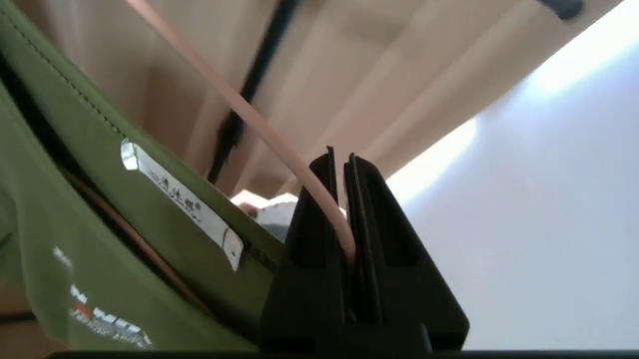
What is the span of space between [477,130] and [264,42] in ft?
2.054

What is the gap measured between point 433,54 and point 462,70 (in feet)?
0.326

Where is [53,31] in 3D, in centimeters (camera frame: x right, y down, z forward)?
(-42.2, -23.2, 51.4)

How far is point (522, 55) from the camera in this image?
0.726 metres

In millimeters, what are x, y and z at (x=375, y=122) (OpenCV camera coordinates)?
(165, -157, 933)

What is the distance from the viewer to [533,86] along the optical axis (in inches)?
30.67

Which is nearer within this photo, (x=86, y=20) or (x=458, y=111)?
(x=86, y=20)

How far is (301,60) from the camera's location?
27.45 inches

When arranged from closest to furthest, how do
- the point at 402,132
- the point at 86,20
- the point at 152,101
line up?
the point at 86,20, the point at 152,101, the point at 402,132

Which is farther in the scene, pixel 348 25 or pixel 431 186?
pixel 431 186

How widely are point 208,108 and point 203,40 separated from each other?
19.1cm

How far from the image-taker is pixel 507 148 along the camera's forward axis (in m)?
0.834

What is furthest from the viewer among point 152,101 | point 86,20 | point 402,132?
point 402,132

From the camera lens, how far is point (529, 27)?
673 millimetres

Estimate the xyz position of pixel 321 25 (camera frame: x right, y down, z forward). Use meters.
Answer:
(0.007, -0.294, 0.631)

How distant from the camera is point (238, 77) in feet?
2.284

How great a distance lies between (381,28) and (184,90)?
0.432 metres

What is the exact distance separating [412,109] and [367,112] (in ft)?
0.413

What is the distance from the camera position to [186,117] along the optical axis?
2.531 ft

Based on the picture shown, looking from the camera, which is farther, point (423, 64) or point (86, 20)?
point (423, 64)

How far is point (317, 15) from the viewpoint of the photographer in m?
0.611

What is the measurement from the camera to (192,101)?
728mm
